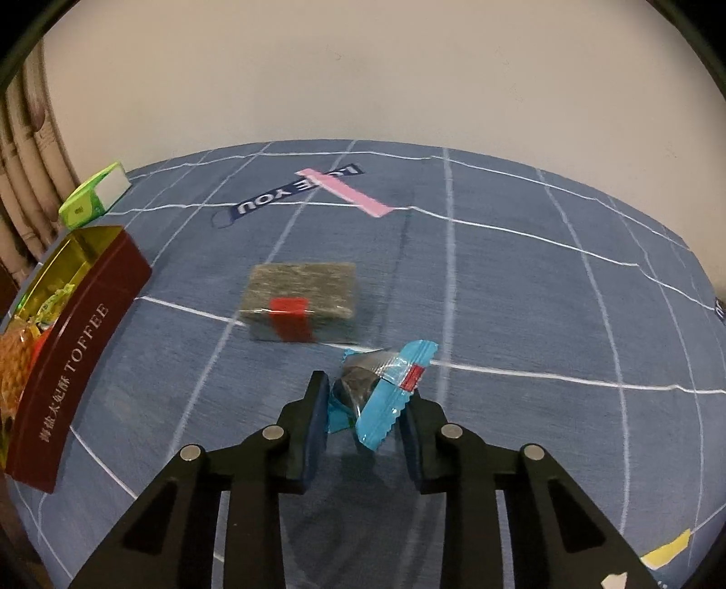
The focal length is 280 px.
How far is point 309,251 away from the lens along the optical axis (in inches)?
7.53

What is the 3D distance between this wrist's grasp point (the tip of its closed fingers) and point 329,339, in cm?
3.0

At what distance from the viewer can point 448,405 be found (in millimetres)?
123

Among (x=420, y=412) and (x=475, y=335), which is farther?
(x=475, y=335)

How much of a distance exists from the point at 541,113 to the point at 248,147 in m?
0.408

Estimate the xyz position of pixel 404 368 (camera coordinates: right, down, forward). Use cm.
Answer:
(1.5, 2.1, 9.4)

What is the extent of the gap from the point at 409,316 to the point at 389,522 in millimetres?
107

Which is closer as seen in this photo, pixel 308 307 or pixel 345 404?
pixel 345 404

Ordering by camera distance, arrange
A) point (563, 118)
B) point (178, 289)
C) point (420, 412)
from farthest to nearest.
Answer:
1. point (563, 118)
2. point (178, 289)
3. point (420, 412)

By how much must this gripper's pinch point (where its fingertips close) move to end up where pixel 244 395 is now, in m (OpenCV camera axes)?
(-0.061, 0.008, 0.000)

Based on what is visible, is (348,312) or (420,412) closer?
(420,412)

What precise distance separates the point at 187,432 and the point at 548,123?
0.457 metres

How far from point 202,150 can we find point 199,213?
25.6 centimetres

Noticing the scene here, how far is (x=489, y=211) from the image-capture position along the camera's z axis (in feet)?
0.711

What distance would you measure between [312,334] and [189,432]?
8.7cm

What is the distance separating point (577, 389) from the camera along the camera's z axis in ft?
0.390

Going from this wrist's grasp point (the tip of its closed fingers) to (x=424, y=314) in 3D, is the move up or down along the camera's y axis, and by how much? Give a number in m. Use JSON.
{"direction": "up", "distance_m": 0.033}

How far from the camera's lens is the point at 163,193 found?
29.4cm

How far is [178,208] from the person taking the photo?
257 mm

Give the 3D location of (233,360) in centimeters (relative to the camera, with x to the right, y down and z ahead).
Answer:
(-7.0, 2.9, 14.2)

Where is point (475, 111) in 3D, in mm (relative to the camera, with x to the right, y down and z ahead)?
(141, -241, 261)

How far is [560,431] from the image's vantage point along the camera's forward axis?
107 millimetres

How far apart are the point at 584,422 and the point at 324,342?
0.153 m

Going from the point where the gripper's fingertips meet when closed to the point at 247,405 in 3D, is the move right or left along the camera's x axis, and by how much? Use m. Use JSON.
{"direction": "left", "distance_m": 0.058}

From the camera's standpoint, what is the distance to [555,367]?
0.423 ft

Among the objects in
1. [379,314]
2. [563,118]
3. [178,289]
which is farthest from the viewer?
[563,118]

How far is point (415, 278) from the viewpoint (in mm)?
172
